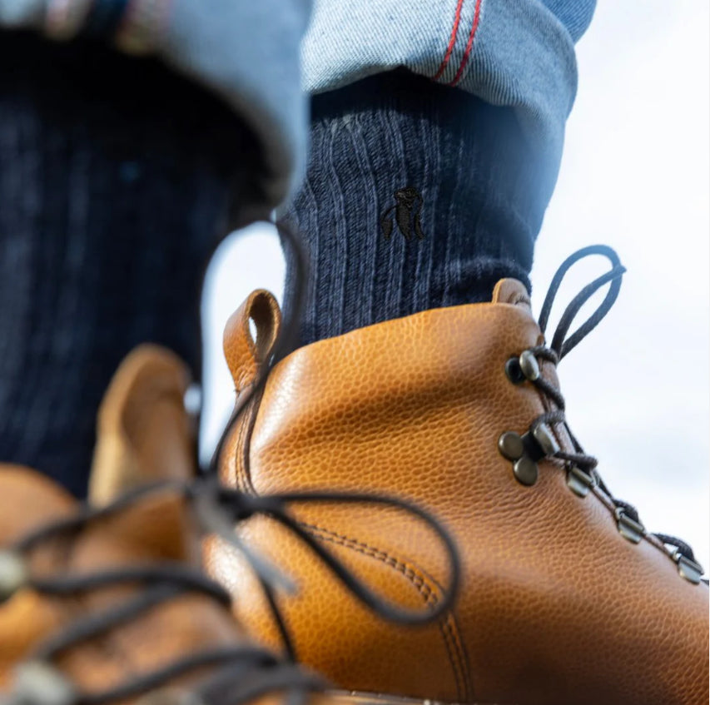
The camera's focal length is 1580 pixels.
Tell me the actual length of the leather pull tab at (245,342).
4.0 cm.
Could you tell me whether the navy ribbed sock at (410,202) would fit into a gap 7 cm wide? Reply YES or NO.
NO.
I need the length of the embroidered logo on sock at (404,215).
2.2 cm.
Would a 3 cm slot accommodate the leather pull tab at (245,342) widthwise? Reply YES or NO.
YES.
